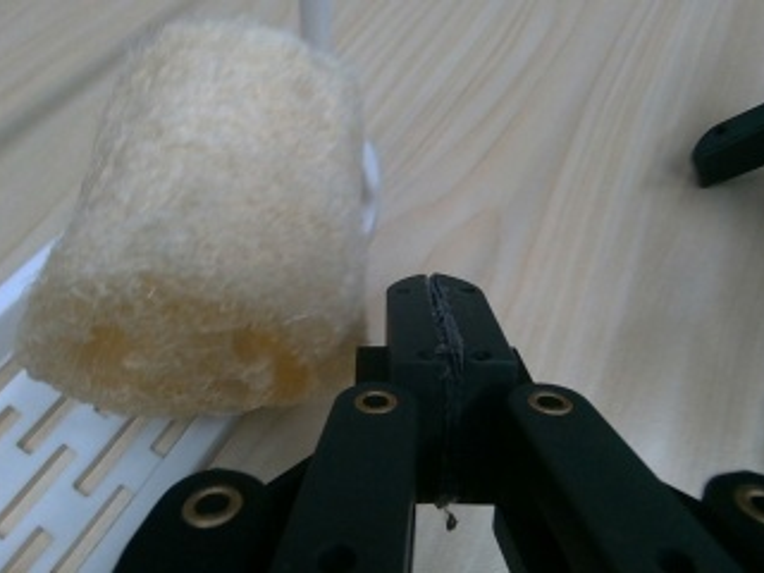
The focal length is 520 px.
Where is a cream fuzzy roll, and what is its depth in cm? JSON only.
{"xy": [192, 318], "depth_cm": 9.0}
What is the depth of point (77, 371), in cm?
9.9
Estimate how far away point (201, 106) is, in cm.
9.9
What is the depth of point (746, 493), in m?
0.06
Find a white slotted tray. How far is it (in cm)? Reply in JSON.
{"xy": [25, 478], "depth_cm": 12.2}
